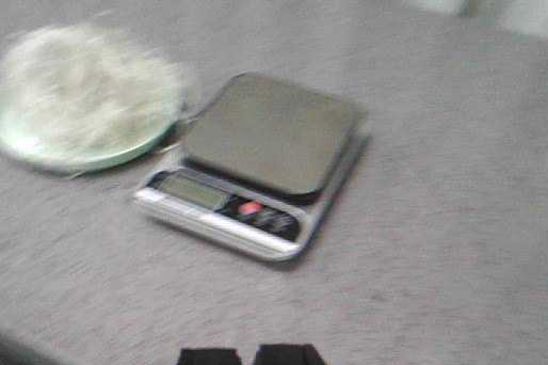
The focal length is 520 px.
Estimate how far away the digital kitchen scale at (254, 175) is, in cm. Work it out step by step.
Physical size ≈ 14.1 cm
Opposite edges: (194, 124), (329, 204)
Size in pixels = sqrt((329 - 194)^2 + (204 - 124)^2) = 157 px
Depth = focal length * physical size / size in pixels = 520 * 14.1 / 157 = 46.7 cm
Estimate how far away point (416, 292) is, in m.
0.405
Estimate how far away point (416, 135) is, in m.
0.537
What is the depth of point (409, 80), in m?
0.602
